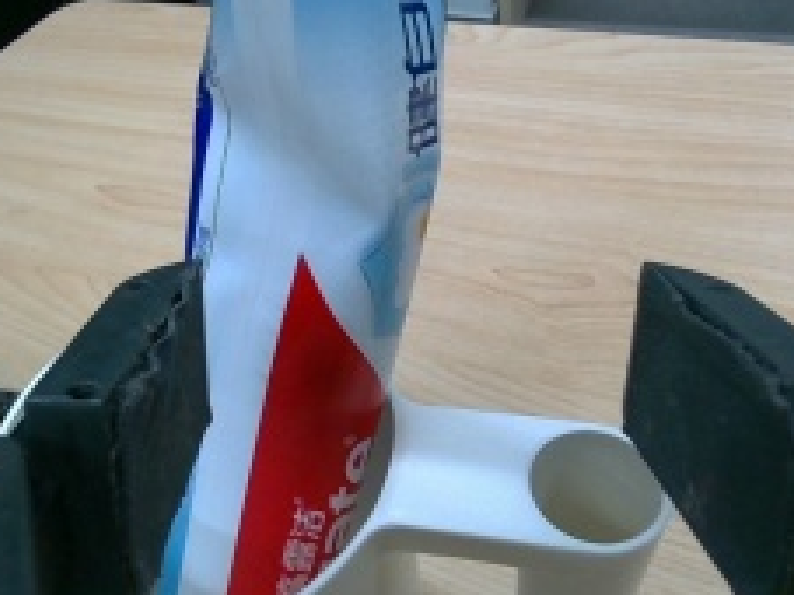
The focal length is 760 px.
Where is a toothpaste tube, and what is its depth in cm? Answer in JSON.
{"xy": [320, 78], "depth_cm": 10.1}
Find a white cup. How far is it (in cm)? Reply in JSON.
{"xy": [519, 491], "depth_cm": 11.7}
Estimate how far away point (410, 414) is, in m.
0.13
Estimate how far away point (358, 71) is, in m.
0.10
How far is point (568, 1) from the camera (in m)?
1.70
